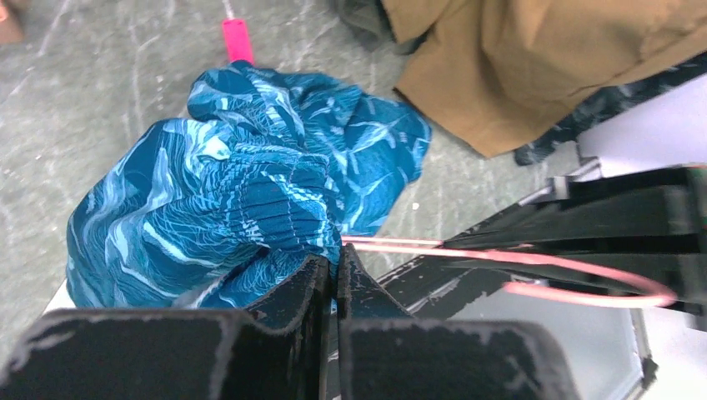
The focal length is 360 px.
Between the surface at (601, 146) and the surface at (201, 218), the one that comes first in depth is the surface at (201, 218).
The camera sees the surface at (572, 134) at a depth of 59 cm.
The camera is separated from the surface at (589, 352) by 75 cm.
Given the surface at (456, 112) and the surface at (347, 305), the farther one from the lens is the surface at (456, 112).
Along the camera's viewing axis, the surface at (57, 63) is 35 cm out.
